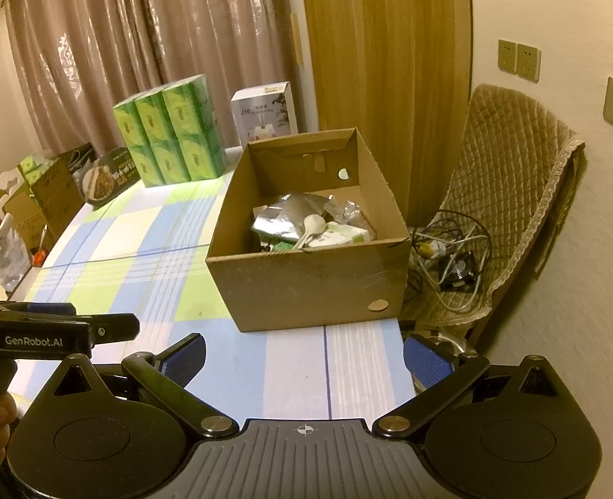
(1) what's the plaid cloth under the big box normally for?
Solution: covering and protecting a table
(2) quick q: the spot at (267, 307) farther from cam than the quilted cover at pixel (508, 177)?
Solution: No
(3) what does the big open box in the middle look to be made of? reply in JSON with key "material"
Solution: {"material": "cardboard"}
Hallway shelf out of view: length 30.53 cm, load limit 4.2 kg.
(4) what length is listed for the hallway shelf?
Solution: 30.53 cm
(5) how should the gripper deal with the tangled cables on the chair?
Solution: Grab the bundle gently and lift slowly so nothing snags on the chair.
